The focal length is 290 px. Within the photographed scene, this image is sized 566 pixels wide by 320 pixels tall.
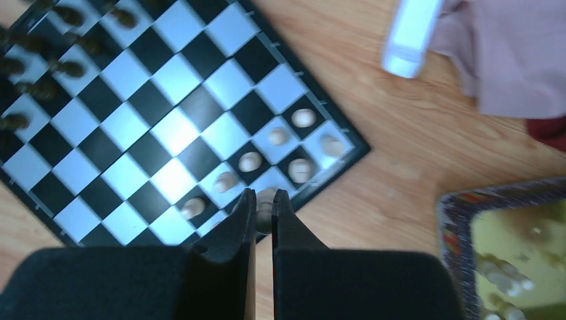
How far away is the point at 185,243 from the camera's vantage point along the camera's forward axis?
0.875 feet

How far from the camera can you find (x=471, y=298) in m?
0.237

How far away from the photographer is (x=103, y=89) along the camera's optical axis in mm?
248

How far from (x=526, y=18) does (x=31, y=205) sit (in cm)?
44.8

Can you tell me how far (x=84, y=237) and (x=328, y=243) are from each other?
0.762ft

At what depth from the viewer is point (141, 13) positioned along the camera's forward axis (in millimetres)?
240

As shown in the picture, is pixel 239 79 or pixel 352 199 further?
pixel 352 199

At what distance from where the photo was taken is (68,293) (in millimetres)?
30

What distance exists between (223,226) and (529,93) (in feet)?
0.864

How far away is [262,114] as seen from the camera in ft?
0.822

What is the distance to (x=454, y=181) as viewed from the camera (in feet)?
0.898

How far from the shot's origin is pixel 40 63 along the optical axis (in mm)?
246

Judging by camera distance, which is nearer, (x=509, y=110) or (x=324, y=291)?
(x=324, y=291)

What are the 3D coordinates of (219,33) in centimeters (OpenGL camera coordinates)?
(-5.2, 10.6, -24.2)

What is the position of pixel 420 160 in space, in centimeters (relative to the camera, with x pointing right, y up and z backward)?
(13.3, -0.2, -27.1)

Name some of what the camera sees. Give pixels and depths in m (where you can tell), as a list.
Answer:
- tiny pale cream chessman (266, 199)
- flat black-and-white chequered board (153, 127): 0.252 m

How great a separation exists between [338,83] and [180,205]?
18.3 cm
